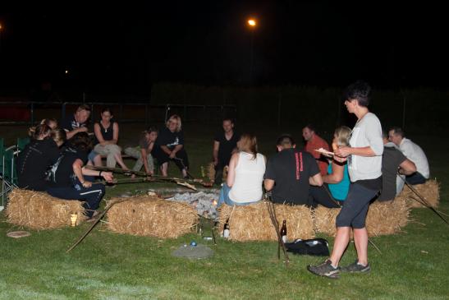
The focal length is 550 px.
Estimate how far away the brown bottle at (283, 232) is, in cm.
667.6
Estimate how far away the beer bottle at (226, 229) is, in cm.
685.0
